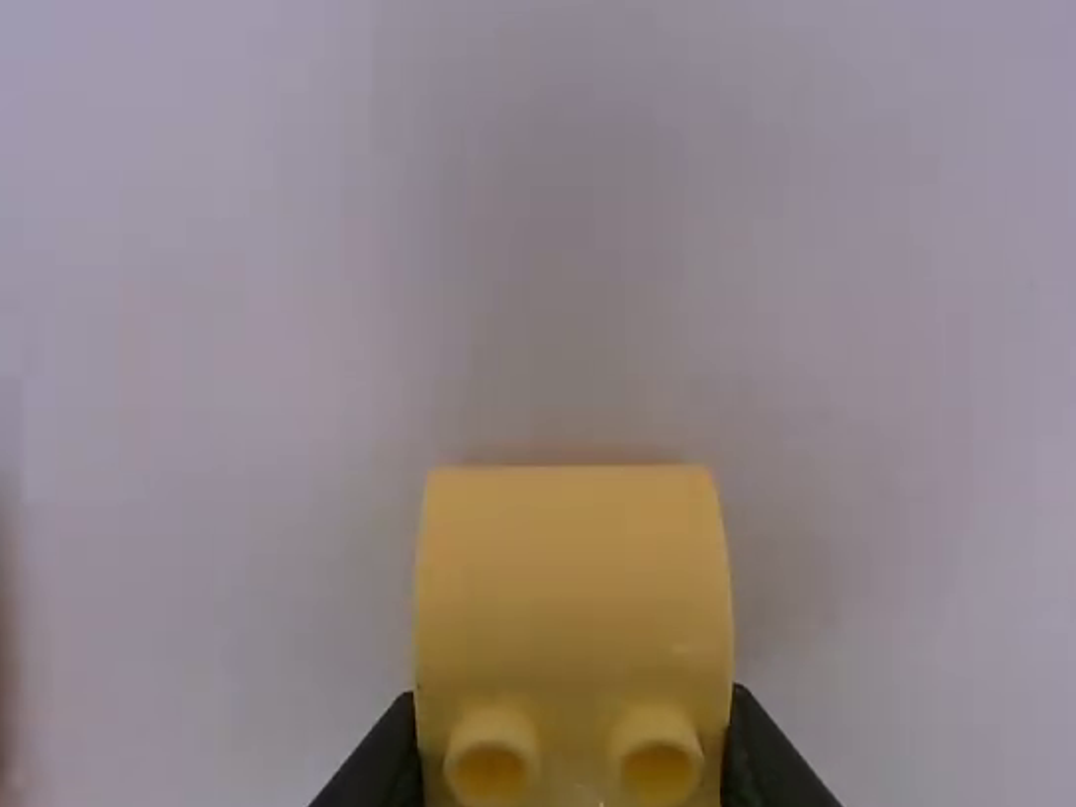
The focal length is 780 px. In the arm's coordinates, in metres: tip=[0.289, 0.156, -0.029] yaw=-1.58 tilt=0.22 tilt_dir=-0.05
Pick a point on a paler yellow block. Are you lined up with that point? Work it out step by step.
Paler yellow block: pixel (576, 606)
Spot straight below the gripper: (569, 732)
Error right in the image: about 0.001 m
Error up in the image: about 0.023 m
Image right, in the arm's axes = (cos(yaw), sin(yaw)) = (cos(-1.58), sin(-1.58)) = (-0.009, -1.000)
Image up, in the arm's axes = (-sin(yaw), cos(yaw)) = (1.000, -0.009)
Move = error right * image right + error up * image up = 0.001 * (-0.009, -1.000) + 0.023 * (1.000, -0.009) = (0.023, -0.001) m
Target = tip + move = (0.289, 0.156) + (0.023, -0.001) = (0.312, 0.155) m
Length of the move = sqrt(0.023^2 + (-0.001)^2) = 0.023 m
Lined up (within 0.02 m)? 0.023 >= 0.02, so no
